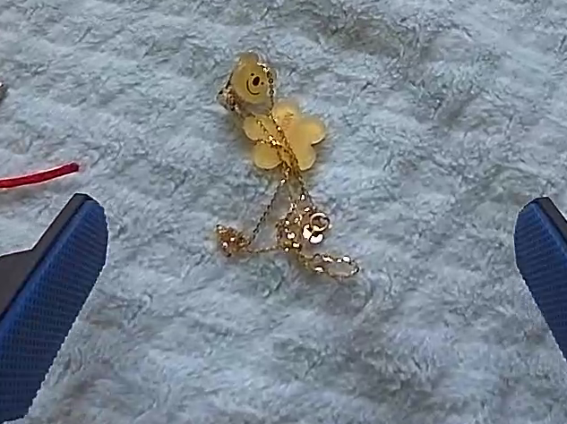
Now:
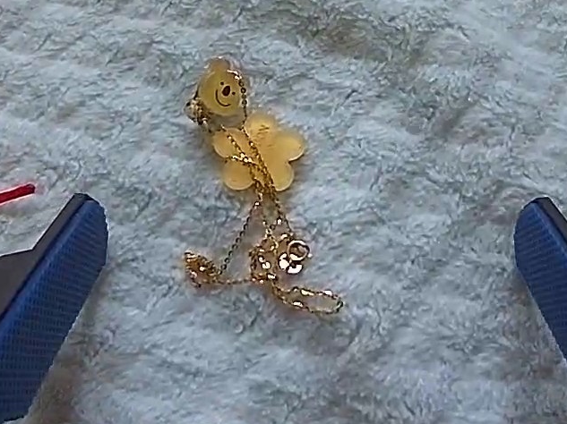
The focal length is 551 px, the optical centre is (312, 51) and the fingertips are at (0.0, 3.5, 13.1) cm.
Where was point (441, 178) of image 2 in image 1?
[446, 162]
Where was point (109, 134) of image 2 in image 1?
[147, 119]
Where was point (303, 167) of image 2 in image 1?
[323, 150]
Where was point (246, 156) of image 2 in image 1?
[274, 139]
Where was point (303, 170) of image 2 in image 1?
[323, 152]
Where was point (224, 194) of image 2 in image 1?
[253, 173]
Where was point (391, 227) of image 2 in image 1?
[402, 203]
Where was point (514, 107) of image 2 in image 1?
[512, 100]
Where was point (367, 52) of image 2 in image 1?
[381, 49]
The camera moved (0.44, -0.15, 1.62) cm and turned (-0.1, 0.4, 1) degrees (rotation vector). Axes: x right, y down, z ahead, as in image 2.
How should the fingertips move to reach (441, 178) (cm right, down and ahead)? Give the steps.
Same point in image 1: (446, 162)
Lens distortion: small
Corrected for the turn = (446, 162) rotated by (0.1, -0.4, -1) degrees = (444, 158)
Parallax in y = 158 - 178 = -20 px
Pixels from centre = 158 - 51 = 107 px
Depth = (focal length * move down - pixels from centre * move ahead) / parallax = (551 * (-0.15) - 107 * 1.62) / (-20) = (-82.65 - 173.34) / (-20) = -255.99 / (-20) = 12.8 cm
Right of the camera: about 3.1 cm
Down from the camera: about 3.1 cm
From the fingertips = (right, down, depth) - fingertips = (3.1, 3.1, 12.8) - (0.0, 3.5, 13.1) = (3.1, -0.4, -0.3) cm
Is that point where the fingertips would close? maybe
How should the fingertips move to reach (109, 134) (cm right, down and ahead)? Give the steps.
Same point in image 1: (147, 119)
Lens distortion: too large to triangulate
Estimated depth: about 12.7 cm
Right of the camera: about -5.0 cm
Down from the camera: about 2.0 cm
From the fingertips = (right, down, depth) - fingertips = (-5.0, 2.0, 12.7) - (0.0, 3.5, 13.1) = (-5.0, -1.5, -0.4) cm
Is that point where the fingertips would close? maybe
